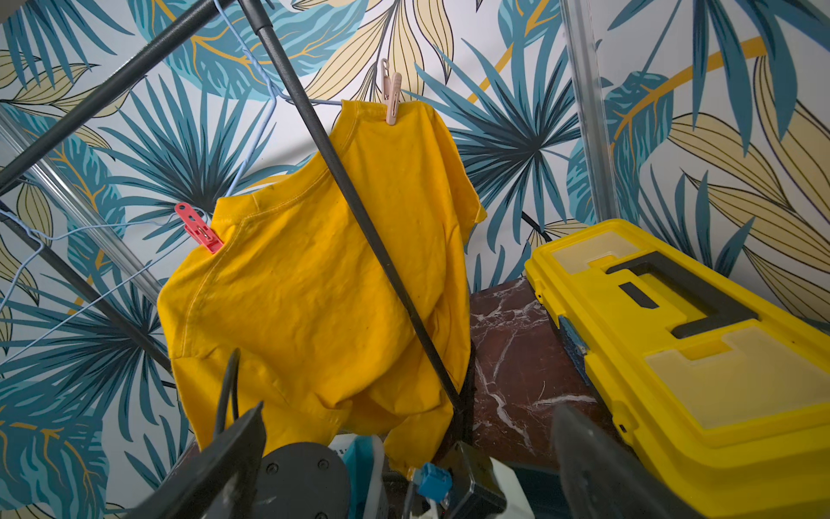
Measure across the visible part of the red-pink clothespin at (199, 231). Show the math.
True span ≈ 5.6 cm
Opposite edges: (176, 204), (217, 251)
Span in the image = √((217 - 176)² + (251 - 204)²) = 62 px
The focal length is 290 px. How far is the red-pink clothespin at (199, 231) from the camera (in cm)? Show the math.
Depth = focal length × true span / span in the image = 290 × 5.6 / 62 = 26.2 cm
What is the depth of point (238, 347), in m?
0.272
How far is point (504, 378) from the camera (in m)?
0.528
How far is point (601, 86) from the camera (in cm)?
54.0
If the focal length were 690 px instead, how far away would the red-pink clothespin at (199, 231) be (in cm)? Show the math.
Depth = focal length × true span / span in the image = 690 × 5.6 / 62 = 62.3 cm
